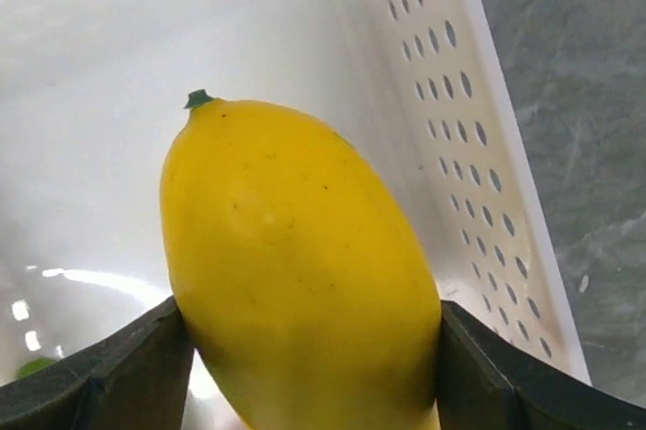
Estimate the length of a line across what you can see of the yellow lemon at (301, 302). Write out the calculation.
Physical size: about 5.5 cm
Endpoints: (200, 353), (419, 243)
Size in pixels = sqrt((419 - 200)^2 + (353 - 243)^2) = 245 px
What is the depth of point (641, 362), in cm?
27.4
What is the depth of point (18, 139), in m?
0.22
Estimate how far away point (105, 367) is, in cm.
9.4
